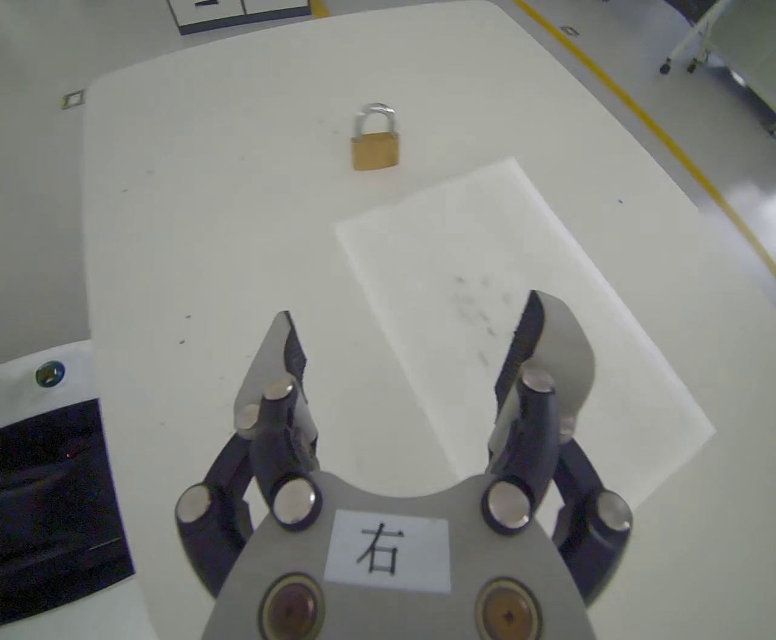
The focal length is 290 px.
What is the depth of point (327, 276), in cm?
24.1
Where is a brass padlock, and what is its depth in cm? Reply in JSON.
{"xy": [373, 150], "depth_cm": 26.7}
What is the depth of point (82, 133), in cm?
29.8
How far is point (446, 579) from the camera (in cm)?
4.5
